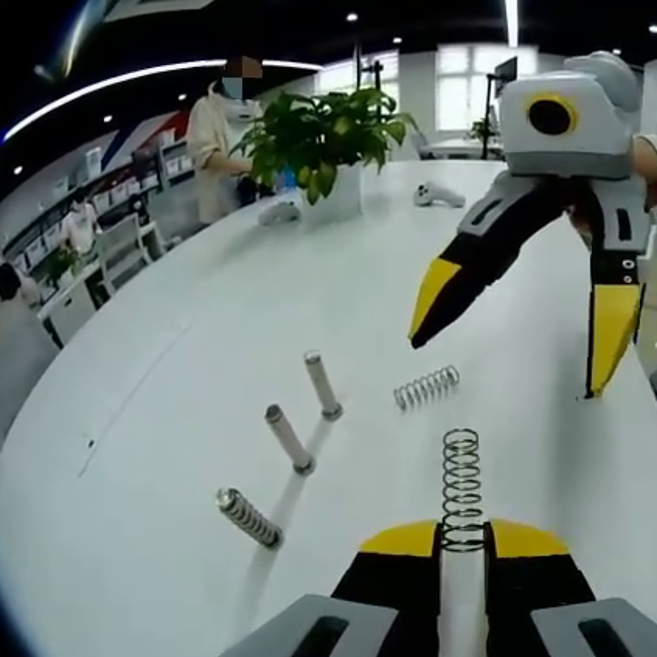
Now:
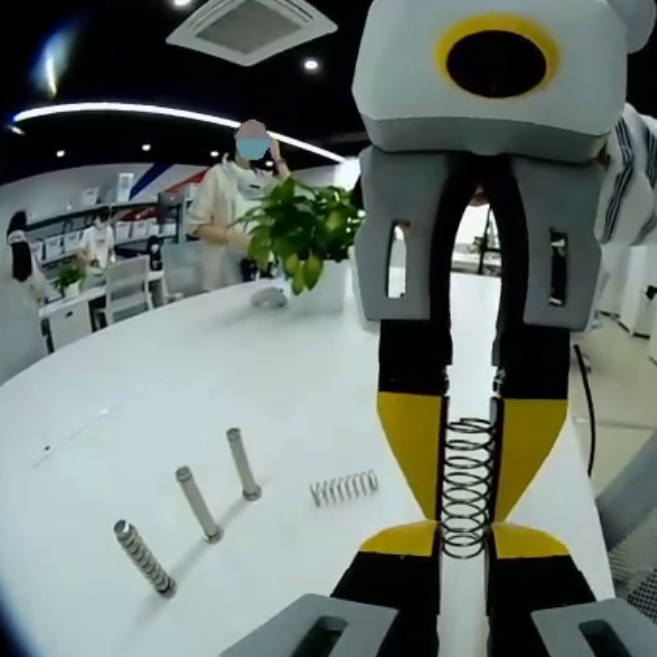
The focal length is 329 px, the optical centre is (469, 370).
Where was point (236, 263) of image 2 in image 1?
[233, 189]
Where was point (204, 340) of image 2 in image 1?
[224, 272]
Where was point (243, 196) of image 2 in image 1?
[231, 126]
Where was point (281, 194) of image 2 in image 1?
[278, 111]
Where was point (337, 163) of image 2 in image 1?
[316, 72]
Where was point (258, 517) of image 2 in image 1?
[344, 437]
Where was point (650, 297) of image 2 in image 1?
out of view
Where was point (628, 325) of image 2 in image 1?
hidden
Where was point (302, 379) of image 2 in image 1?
[344, 286]
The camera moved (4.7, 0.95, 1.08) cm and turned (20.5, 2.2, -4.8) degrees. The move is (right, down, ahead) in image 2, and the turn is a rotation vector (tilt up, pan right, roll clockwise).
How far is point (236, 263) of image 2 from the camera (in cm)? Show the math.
In image 1: (233, 189)
Lens distortion: too large to triangulate
Estimated depth ≈ 114.5 cm
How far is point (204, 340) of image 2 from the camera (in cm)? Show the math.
In image 1: (224, 272)
Lens distortion: too large to triangulate
Estimated depth ≈ 48.6 cm
